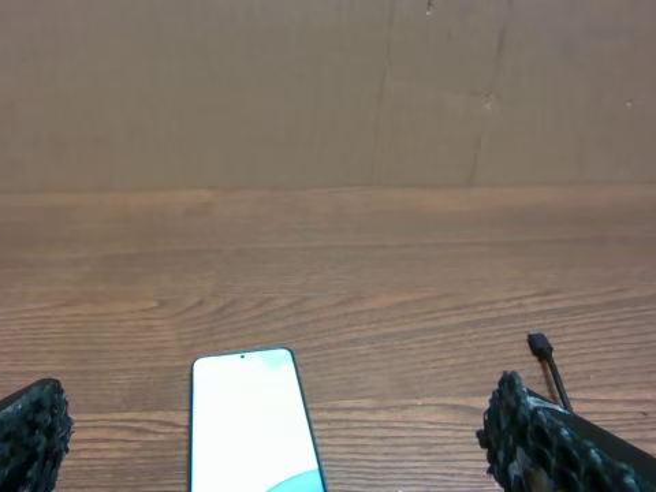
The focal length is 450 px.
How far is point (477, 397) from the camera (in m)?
0.31
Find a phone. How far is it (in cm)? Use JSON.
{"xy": [252, 438], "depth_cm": 26.8}
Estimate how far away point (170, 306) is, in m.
0.39
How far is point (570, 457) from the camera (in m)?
0.07
